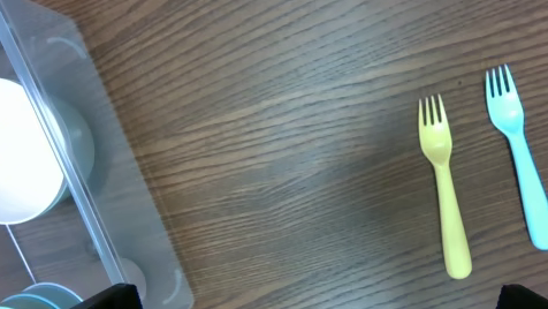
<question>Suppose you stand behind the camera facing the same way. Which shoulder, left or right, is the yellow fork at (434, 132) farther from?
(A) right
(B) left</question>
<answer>B</answer>
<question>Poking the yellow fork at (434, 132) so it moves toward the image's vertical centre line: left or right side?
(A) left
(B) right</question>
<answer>B</answer>
